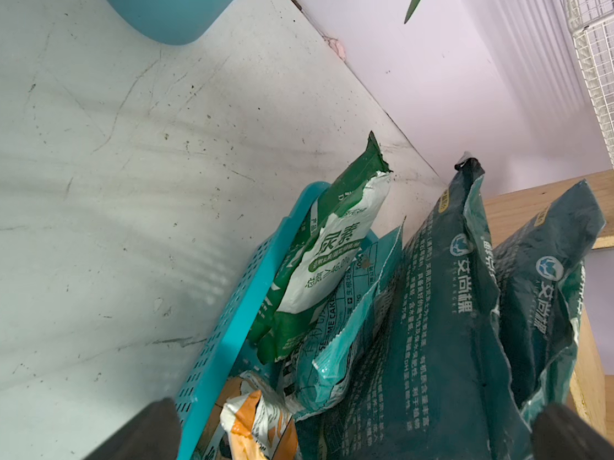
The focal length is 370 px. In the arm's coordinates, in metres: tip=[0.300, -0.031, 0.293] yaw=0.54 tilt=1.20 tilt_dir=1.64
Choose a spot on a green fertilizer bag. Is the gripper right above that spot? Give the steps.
Green fertilizer bag: pixel (280, 329)
Going straight down, the gripper lands at: (58, 431)
Offset right in the picture ~ 0.114 m
Offset up in the picture ~ 0.071 m
Picture right, in the arm's axes = (cos(yaw), sin(yaw)) = (cos(0.54), sin(0.54)) = (0.858, 0.514)
Picture up, in the arm's axes = (-sin(yaw), cos(yaw)) = (-0.514, 0.858)
Move = offset right * picture right + offset up * picture up = 0.114 * (0.858, 0.514) + 0.071 * (-0.514, 0.858) = (0.061, 0.120) m
Target = tip + move = (0.300, -0.031) + (0.061, 0.120) = (0.361, 0.089) m
Distance to move = sqrt(0.061**2 + 0.120**2) = 0.135 m
Lined up (within 0.02 m)? 0.135 >= 0.02, so no
